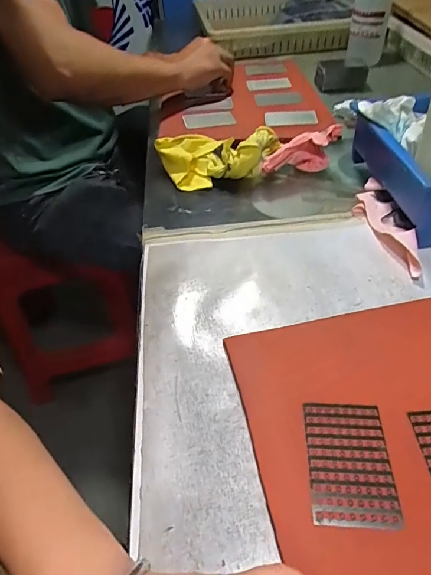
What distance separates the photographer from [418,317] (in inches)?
15.02

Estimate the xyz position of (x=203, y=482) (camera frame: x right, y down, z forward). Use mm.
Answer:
(-9, 138, 293)

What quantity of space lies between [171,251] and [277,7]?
39.13 inches

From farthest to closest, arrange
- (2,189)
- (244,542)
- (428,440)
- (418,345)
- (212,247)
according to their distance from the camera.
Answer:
(2,189) → (212,247) → (418,345) → (428,440) → (244,542)

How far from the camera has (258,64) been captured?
0.921 meters

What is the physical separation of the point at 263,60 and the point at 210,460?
89.8 cm

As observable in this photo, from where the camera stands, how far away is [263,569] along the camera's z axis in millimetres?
222

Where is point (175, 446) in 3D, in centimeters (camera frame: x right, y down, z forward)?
(-3.0, 11.9, 31.0)

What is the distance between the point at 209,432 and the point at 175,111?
59.0 cm

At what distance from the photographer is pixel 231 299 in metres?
0.413

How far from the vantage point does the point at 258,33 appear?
0.903 metres

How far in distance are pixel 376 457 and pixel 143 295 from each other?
25.7cm

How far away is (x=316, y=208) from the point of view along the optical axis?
54.3 cm

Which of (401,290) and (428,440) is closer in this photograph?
(428,440)

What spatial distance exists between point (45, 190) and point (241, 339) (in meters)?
0.581

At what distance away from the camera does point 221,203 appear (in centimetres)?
54.0

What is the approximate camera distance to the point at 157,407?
13.13 inches

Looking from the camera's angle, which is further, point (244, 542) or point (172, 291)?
point (172, 291)

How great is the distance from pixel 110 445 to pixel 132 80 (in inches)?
34.88

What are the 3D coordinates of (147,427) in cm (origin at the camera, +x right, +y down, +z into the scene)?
(-5.3, 10.9, 32.2)

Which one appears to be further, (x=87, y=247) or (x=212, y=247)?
(x=87, y=247)

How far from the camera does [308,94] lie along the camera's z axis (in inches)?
28.60

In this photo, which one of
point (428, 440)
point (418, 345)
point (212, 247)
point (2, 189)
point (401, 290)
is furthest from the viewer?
point (2, 189)
